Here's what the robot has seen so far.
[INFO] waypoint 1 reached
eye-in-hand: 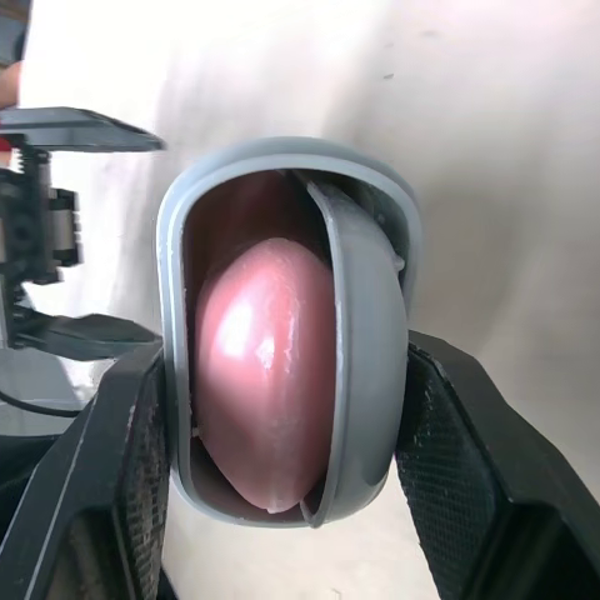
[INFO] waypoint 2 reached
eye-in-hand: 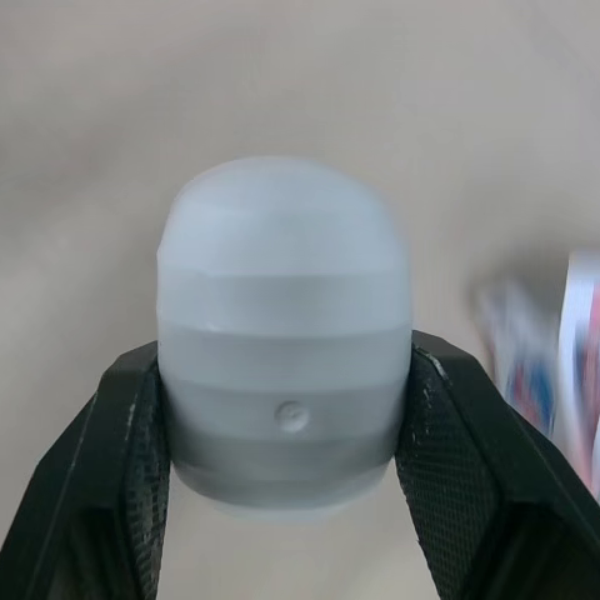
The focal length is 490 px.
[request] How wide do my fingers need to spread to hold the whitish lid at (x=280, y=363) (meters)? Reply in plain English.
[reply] roughly 0.041 m
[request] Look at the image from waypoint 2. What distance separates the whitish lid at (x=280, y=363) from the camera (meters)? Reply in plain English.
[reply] Approximately 0.072 m.
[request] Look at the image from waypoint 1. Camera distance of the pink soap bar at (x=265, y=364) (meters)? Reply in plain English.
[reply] The depth is 0.066 m.
